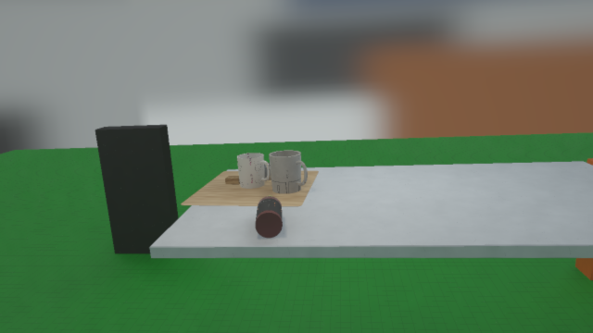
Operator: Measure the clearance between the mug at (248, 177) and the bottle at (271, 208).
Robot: About 22.3 cm.
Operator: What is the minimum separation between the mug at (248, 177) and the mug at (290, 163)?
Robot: About 1.0 cm.
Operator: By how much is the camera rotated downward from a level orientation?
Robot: About 14 degrees.
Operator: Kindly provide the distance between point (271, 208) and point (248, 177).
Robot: About 38.1 cm.
